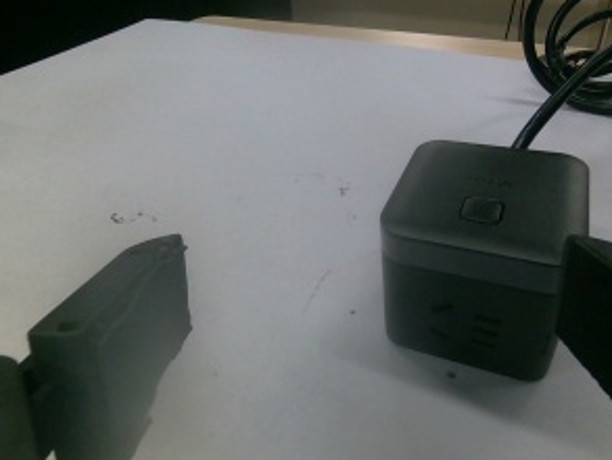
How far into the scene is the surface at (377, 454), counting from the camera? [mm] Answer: 142
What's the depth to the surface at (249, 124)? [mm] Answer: 334
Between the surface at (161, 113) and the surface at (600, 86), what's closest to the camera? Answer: surface at (600, 86)
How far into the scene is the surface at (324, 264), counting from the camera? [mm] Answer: 210
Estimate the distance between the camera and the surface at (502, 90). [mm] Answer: 322
